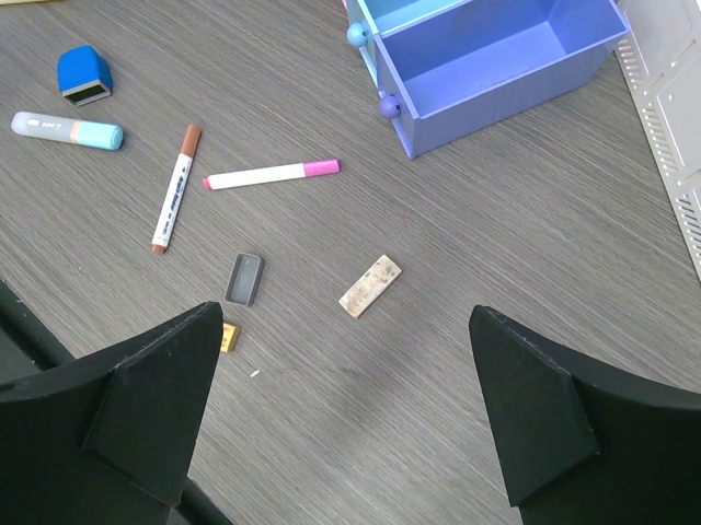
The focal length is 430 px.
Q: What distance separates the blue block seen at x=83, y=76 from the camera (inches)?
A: 16.0 inches.
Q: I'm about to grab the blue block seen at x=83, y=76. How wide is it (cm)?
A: 4.8 centimeters.
